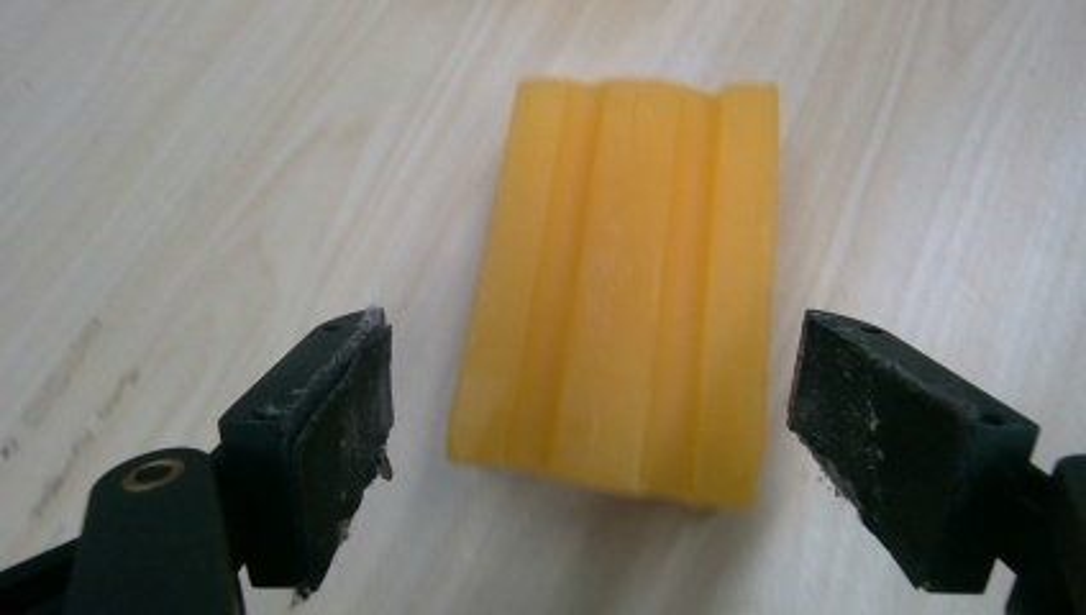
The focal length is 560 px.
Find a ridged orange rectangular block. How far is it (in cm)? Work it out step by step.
Location: (628, 285)
Edges: (605, 491), (623, 81)
Span in the image = √((623 - 605)² + (491 - 81)²) = 410 px
Physical span ≈ 10.2 cm
Depth = focal length × physical span / span in the image = 560 × 10.2 / 410 = 13.9 cm
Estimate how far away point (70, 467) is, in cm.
17.5
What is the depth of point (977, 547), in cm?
6.6
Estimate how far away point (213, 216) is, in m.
0.197
